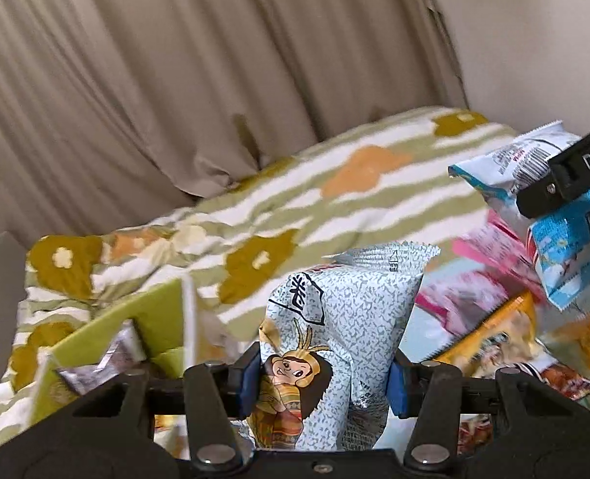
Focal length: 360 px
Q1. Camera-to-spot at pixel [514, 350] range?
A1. around 0.210 metres

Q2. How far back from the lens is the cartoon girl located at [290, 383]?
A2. around 0.118 metres

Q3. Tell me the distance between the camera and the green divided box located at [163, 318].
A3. around 0.393 metres

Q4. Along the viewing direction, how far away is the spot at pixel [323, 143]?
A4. around 1.318 metres

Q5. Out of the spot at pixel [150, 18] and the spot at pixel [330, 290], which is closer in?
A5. the spot at pixel [330, 290]

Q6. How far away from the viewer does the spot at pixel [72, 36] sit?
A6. around 1.007 metres

